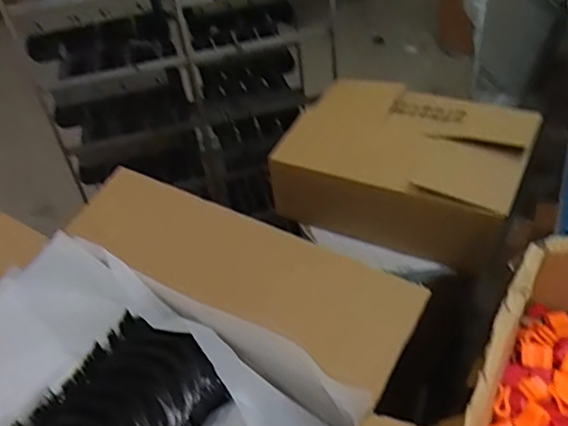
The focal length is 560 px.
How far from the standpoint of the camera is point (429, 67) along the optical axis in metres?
2.486

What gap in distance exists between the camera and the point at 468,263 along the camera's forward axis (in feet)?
3.052

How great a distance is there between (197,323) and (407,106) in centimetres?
59.4

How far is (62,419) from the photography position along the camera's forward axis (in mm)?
764

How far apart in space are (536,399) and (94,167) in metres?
1.162

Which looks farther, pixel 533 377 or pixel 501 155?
pixel 501 155

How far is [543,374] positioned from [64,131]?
3.752ft

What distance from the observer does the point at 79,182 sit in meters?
1.414

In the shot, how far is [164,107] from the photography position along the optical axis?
4.445 ft

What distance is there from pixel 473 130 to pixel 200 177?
2.705 ft

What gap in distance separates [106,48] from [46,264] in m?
0.649

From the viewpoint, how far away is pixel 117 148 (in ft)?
4.526

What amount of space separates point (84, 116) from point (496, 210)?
92.5 cm

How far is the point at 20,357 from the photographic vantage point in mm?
832

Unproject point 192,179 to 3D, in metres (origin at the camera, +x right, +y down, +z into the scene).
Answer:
(-0.256, -0.094, 1.578)

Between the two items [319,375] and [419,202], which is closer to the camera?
[319,375]

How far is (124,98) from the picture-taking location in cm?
130.9

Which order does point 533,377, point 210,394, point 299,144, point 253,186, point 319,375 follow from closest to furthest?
point 533,377, point 319,375, point 210,394, point 299,144, point 253,186

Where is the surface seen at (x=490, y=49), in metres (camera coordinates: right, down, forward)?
(0.530, -0.419, 1.447)

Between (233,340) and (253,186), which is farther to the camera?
(253,186)

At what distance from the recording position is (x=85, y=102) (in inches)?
49.76

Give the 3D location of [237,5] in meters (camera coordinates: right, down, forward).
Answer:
(-0.130, -0.583, 1.585)

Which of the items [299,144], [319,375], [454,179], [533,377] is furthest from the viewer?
[299,144]
